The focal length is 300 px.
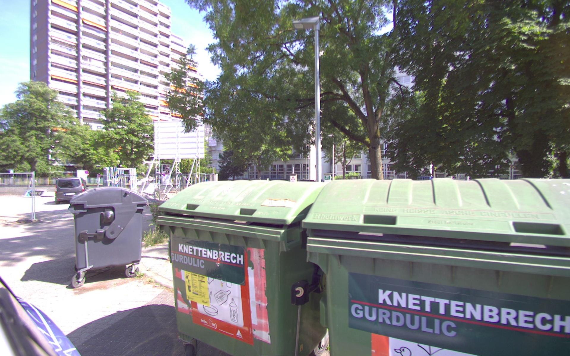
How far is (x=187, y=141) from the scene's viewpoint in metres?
27.5

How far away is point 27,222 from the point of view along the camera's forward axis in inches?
457

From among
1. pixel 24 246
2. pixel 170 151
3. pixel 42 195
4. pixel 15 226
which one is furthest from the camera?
pixel 42 195

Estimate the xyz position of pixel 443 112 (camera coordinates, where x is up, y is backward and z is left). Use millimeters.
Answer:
(3569, -16908, -9279)

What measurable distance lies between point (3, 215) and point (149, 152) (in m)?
17.8

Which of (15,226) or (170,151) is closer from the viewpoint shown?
(15,226)

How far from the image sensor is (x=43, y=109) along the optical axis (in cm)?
3408

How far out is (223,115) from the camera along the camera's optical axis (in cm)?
1059

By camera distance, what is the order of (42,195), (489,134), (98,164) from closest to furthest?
(489,134) < (42,195) < (98,164)

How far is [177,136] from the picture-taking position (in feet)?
90.7

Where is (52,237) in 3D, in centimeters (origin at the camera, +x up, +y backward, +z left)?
(-166, -831, 640)

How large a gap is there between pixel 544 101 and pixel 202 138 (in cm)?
2356

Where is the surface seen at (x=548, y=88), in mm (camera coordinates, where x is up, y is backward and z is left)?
(3132, -10823, -9772)

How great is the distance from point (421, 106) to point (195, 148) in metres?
19.0

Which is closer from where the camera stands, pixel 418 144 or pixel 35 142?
pixel 418 144

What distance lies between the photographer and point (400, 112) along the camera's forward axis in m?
19.6

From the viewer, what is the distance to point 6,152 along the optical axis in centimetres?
3364

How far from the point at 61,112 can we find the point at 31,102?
6284 mm

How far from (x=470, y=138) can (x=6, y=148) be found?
4431cm

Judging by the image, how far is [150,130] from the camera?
106 feet

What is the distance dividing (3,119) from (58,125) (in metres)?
5.00

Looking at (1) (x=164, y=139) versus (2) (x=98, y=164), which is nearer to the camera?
(1) (x=164, y=139)

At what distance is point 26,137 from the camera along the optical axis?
33.5 meters
